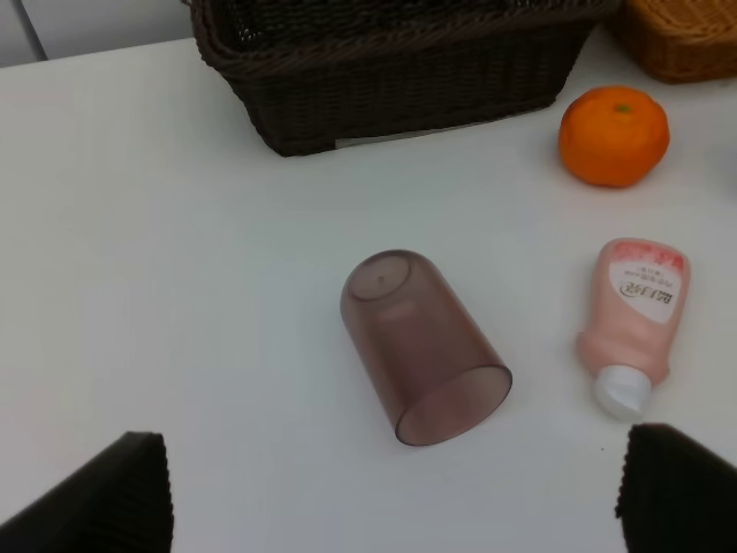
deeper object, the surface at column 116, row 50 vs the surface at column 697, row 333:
surface at column 116, row 50
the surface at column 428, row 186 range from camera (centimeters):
48.1
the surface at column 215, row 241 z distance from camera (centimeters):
45.4
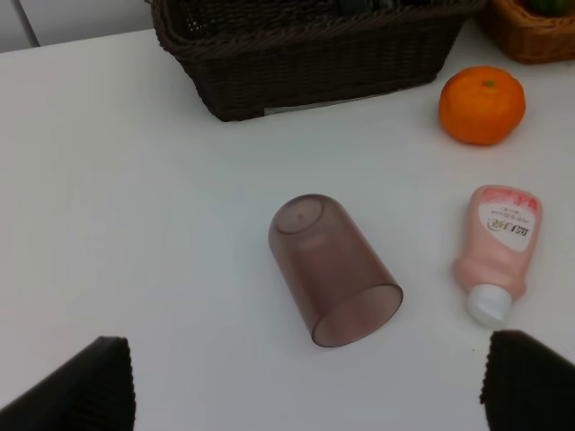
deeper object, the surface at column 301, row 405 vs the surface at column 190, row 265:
surface at column 190, row 265
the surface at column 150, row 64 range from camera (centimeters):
56.3
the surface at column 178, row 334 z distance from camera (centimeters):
36.8
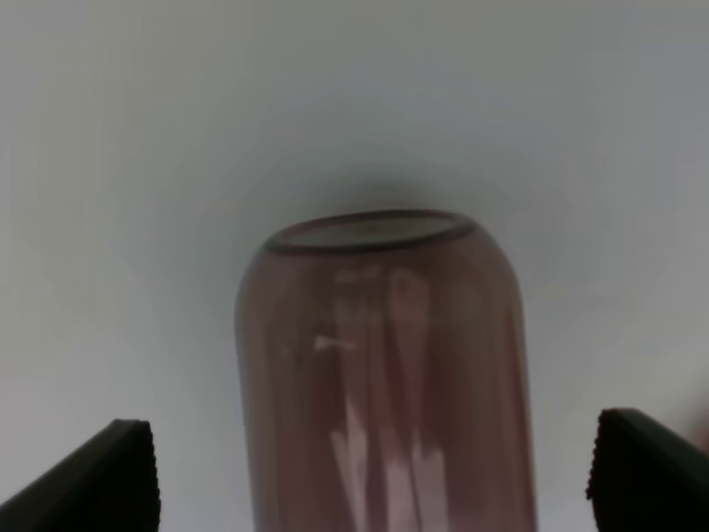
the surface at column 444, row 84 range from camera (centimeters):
13.4
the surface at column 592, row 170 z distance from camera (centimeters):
14.0
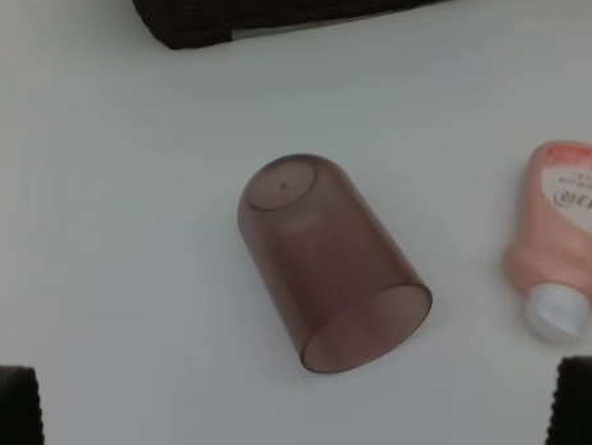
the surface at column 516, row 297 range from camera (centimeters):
38.6
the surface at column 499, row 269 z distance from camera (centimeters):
39.6
